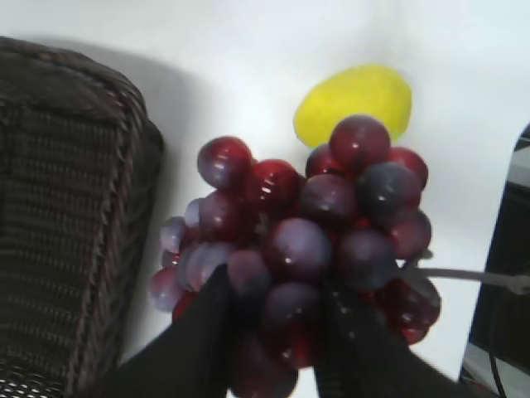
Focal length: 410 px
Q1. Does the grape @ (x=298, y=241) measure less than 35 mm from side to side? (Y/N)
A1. Y

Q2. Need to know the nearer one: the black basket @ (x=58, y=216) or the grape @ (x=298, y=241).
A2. Closer: the grape

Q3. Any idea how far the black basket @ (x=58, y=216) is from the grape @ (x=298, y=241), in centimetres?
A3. Best guess: 34.9 cm.

